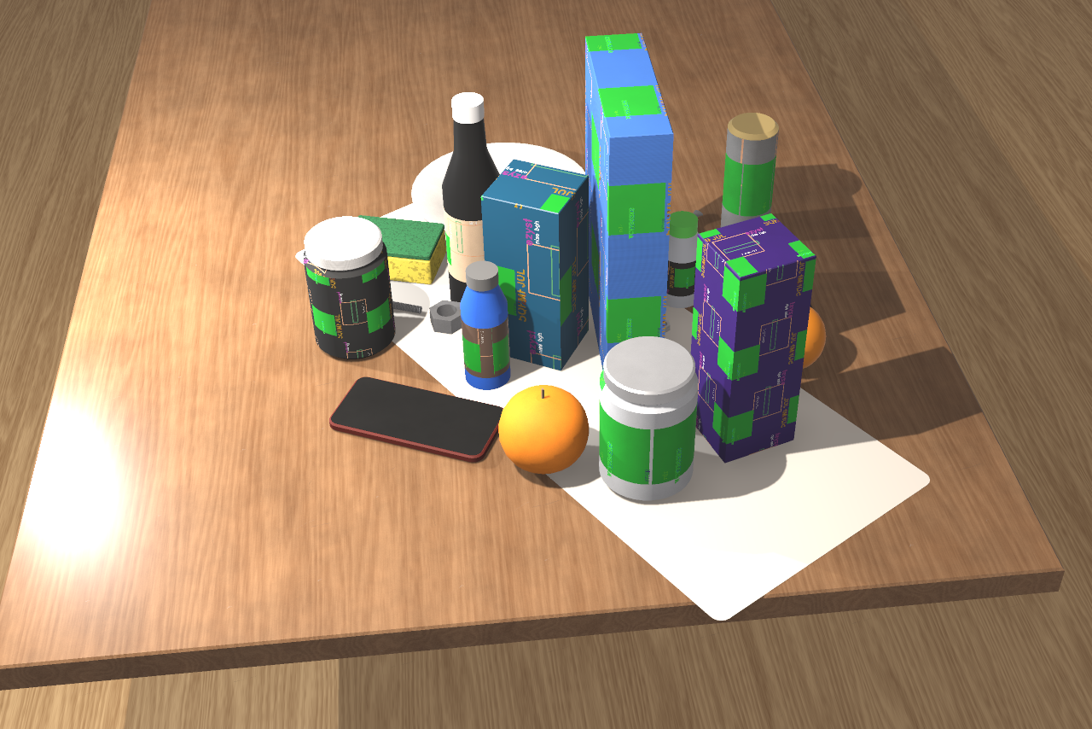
estimated 3D distance, the jar located at x=647, y=418 to the bottle located at x=682, y=259: 1.0 feet
the spot at pixel x=759, y=323 depth value: 3.9 feet
the phone located at x=418, y=419 camera depth: 4.4 feet
the jar located at x=647, y=418 depth: 3.9 feet
the bottle located at x=682, y=259 range from camera: 4.7 feet
the spot at pixel x=279, y=262 camera depth: 5.1 feet
camera range to the spot at pixel x=798, y=467: 4.2 feet
camera-to-spot at pixel x=752, y=49 distance: 6.2 feet
